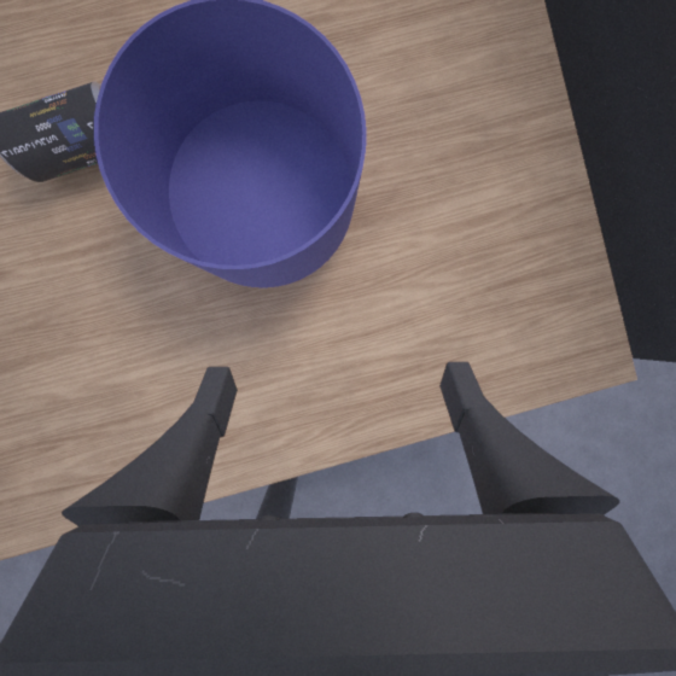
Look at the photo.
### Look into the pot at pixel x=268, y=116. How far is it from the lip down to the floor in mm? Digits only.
118

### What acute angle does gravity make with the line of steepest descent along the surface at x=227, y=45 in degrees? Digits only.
0

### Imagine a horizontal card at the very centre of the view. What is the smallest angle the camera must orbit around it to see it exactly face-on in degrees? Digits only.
2

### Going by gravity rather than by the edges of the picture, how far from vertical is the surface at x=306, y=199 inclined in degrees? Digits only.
90

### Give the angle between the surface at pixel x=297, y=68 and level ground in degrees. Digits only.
90

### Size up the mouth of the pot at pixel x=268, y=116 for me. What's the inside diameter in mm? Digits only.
224

